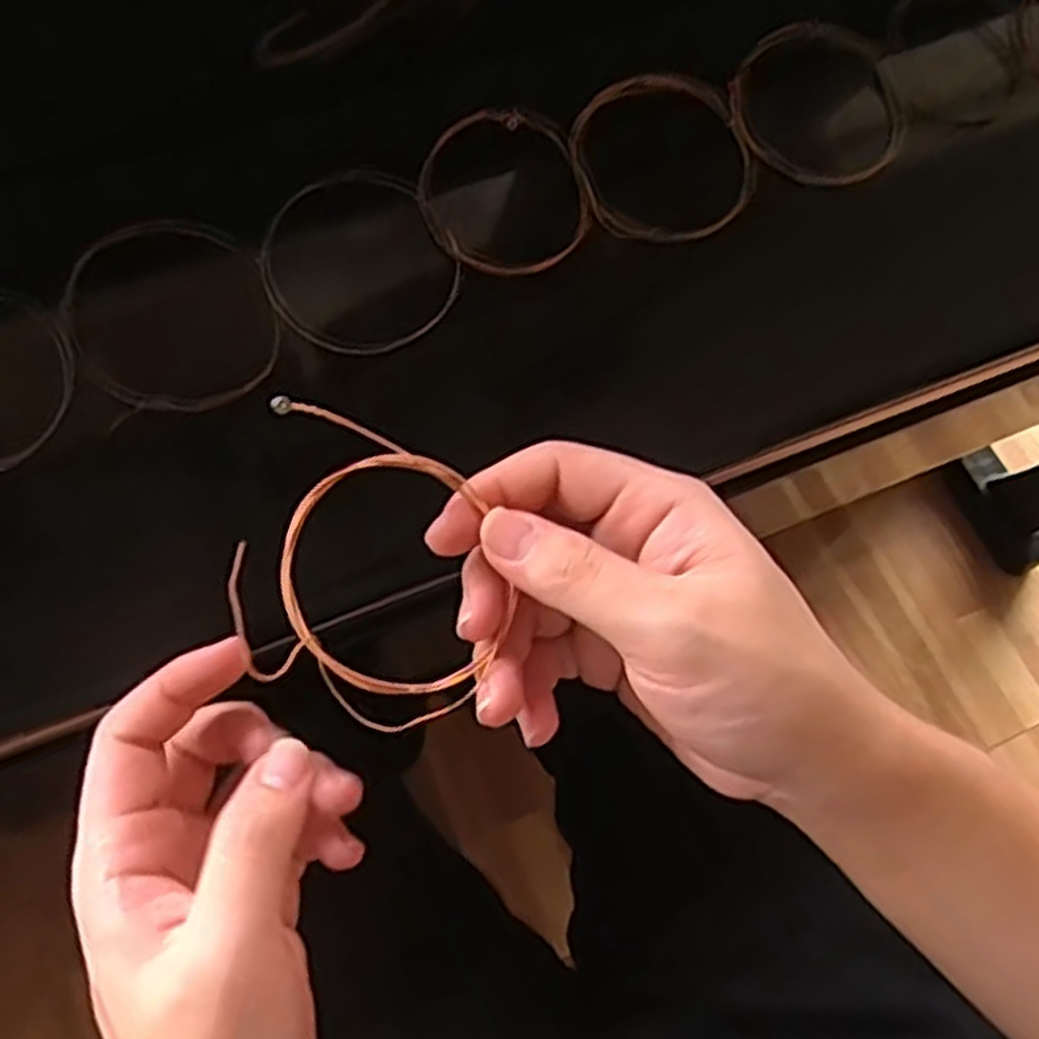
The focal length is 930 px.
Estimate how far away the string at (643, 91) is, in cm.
37.2
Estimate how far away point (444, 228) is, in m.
0.354
